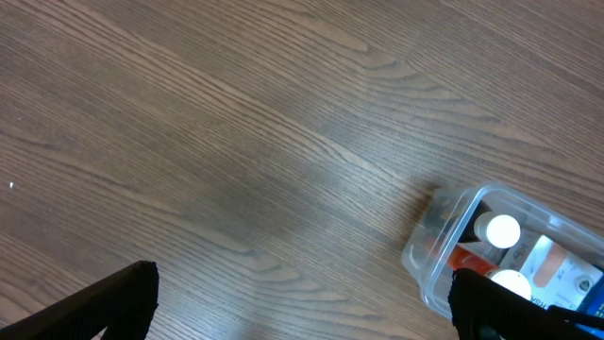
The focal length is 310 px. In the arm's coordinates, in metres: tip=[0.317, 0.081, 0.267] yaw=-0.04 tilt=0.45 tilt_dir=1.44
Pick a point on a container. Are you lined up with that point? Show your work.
Container: pixel (540, 215)
Going straight down, the gripper lands at: (292, 196)
Gap right in the image ≈ 0.240 m
Gap up in the image ≈ -0.009 m
Image right, in the arm's axes = (cos(yaw), sin(yaw)) = (cos(-0.04), sin(-0.04)) = (0.999, -0.040)
Image up, in the arm's axes = (-sin(yaw), cos(yaw)) = (0.040, 0.999)
Move = gap right * image right + gap up * image up = 0.240 * (0.999, -0.040) + (-0.009) * (0.040, 0.999) = (0.239, -0.019) m
New position = tip + move = (0.317, 0.081) + (0.239, -0.019) = (0.556, 0.062) m
Length of the move = sqrt(0.239^2 + (-0.019)^2) = 0.240 m
Lined up (within 0.02 m)? 0.240 >= 0.02, so no
